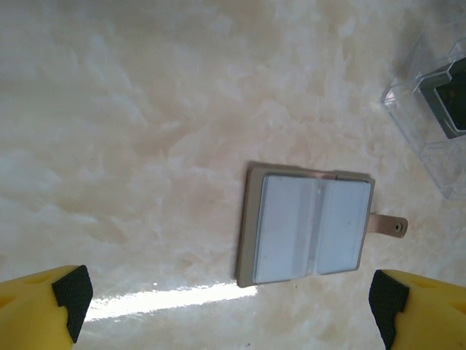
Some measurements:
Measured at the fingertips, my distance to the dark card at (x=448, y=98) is 31.8 cm.
